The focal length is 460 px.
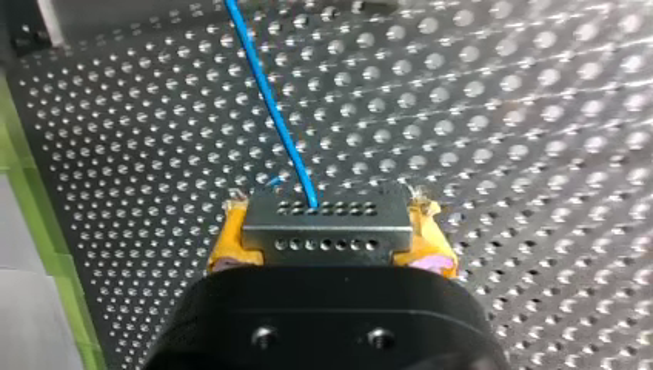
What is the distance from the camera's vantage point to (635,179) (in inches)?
10.00

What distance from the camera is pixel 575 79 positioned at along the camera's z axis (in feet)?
0.823

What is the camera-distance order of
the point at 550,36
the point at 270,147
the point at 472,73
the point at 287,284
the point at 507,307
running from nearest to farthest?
the point at 287,284, the point at 550,36, the point at 472,73, the point at 507,307, the point at 270,147

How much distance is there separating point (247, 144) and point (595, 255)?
0.796ft

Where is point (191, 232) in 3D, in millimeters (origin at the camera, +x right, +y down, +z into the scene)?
(-116, 36, 400)

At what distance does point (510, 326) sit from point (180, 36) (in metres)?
0.310

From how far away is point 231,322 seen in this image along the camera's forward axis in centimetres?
7.6

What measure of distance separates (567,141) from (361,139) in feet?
0.405

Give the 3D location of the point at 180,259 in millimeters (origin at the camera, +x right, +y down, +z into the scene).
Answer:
(-130, 63, 416)

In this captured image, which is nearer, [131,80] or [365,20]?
[365,20]

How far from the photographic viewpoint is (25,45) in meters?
0.404

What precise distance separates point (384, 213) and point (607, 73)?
19.3 centimetres

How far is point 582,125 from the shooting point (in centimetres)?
25.6

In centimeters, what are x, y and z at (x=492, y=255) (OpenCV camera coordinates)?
(10.8, 4.2, 29.9)

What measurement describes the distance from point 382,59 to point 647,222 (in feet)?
0.583

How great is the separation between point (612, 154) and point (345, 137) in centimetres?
15.7

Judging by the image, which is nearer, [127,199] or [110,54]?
[110,54]

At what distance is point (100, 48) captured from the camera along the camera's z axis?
0.376 metres

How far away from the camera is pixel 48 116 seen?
0.427 metres

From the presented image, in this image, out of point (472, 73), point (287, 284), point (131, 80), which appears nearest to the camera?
point (287, 284)

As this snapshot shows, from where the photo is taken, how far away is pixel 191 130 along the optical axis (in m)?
0.365

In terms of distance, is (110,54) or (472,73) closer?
(472,73)

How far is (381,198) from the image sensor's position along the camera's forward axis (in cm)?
13.0
